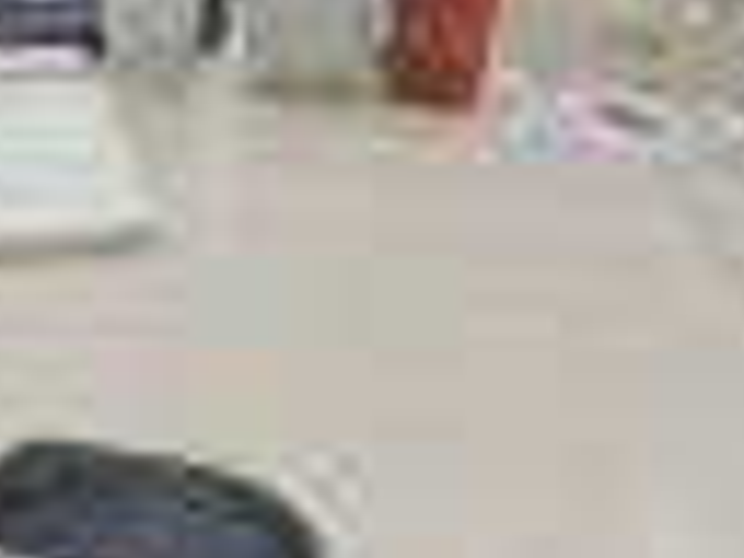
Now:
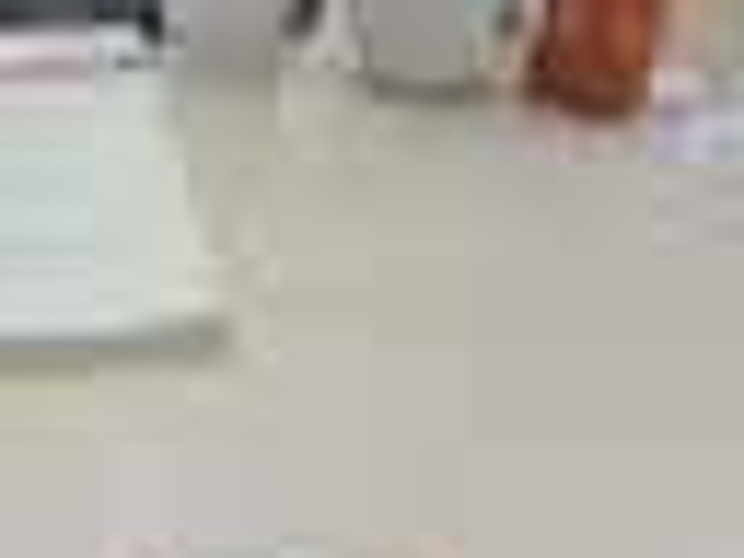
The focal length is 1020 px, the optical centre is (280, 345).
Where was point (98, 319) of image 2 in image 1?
[69, 228]
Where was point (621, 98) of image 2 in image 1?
[459, 91]
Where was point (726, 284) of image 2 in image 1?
[526, 213]
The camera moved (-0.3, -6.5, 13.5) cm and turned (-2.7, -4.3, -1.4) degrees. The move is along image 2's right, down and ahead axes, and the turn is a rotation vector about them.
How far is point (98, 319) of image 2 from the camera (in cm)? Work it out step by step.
Same point in image 1: (69, 228)
Lens distortion: small
Without the rotation = (69, 228) rotated by (2.7, 4.3, 1.4) degrees = (150, 177)
Shift in y = 177 - 319 = -142 px
Pixels from centre = 177 - 345 = -168 px
Depth = (focal length * move down - pixels from centre * move ahead) / shift = (1020 * (-6.5) - (-168) * 13.5) / (-142) = (-6630 - (-2268)) / (-142) = -4362 / (-142) = 30.7 cm
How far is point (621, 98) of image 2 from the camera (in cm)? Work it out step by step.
Same point in image 1: (459, 91)
Lens distortion: too large to triangulate
Estimated depth ~ 45.9 cm
